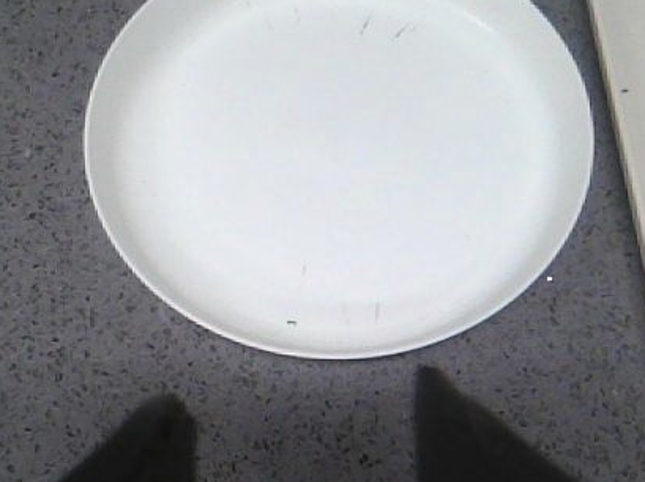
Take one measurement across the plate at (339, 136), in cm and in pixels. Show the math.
Actual size ≈ 18.2 cm
Edges: (85, 144), (592, 144)
Apparent size = 592 - 85 = 507 px
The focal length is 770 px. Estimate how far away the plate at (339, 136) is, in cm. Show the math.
Distance from the camera = focal length * actual size / apparent size = 770 * 18.2 / 507 = 27.6 cm
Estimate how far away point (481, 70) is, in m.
0.309
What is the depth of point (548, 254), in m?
0.259
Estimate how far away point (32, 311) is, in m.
0.278
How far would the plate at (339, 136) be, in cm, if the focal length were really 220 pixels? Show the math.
Distance from the camera = focal length * actual size / apparent size = 220 * 18.2 / 507 = 7.9 cm
